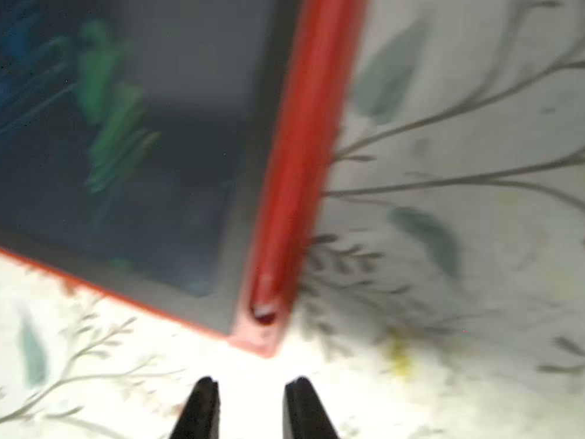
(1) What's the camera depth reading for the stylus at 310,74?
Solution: 4.3 inches.
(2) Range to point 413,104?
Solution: 4.3 inches.
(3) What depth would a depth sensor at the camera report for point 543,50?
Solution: 4.0 inches.
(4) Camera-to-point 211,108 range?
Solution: 4.6 inches.
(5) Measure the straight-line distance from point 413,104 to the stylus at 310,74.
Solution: 1.2 inches.
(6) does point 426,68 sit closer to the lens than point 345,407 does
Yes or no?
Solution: Yes.
